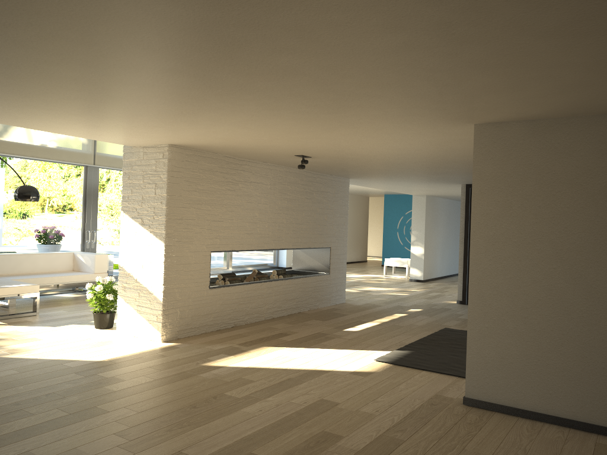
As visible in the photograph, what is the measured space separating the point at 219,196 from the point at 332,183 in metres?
2.46

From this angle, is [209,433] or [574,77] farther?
[209,433]

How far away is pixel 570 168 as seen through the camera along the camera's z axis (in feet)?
10.9

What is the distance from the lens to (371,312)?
741 cm

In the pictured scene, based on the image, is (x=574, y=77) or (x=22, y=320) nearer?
(x=574, y=77)

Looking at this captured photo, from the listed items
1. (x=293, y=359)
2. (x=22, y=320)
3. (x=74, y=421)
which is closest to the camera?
(x=74, y=421)

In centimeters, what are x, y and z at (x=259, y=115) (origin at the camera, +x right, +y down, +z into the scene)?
(-30, -73, 362)

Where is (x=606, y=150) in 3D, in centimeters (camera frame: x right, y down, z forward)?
(185, -43, 321)

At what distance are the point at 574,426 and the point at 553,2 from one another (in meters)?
2.68

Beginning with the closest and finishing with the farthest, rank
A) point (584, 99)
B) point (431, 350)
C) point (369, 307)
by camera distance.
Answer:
1. point (584, 99)
2. point (431, 350)
3. point (369, 307)

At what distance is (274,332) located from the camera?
19.1 feet

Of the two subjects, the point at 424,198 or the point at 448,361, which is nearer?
the point at 448,361

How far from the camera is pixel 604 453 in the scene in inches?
115

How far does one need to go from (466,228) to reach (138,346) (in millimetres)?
5590

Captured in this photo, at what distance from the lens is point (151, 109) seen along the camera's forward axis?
3550 mm

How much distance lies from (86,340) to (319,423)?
2917 mm

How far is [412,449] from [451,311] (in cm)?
515

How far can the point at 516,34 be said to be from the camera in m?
1.96

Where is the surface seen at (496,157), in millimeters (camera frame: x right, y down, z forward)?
(1308, -426, 3564)

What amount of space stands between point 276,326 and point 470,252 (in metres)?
3.12

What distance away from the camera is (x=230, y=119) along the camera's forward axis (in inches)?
151

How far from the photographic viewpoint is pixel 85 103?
3439 millimetres

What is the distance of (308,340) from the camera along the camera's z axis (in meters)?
5.47
